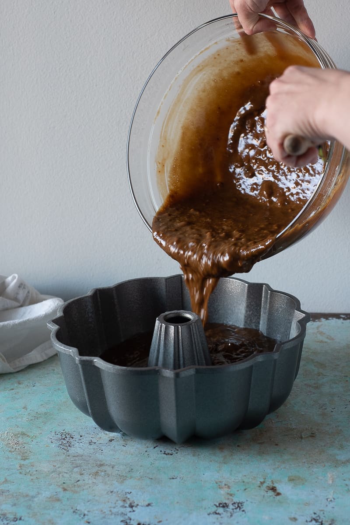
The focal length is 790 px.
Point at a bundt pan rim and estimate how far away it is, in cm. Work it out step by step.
Position in the image: (183, 370)
Edge pixels: (51, 338), (305, 334)
Apparent span = sqrt((305 - 51)^2 + (338 - 334)^2) = 254 px
True span ≈ 26.0 cm
Depth = focal length * true span / apparent span = 790 * 26.0 / 254 = 80.9 cm
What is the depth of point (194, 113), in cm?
94.0
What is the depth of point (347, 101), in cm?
66.3
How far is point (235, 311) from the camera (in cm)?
102.6
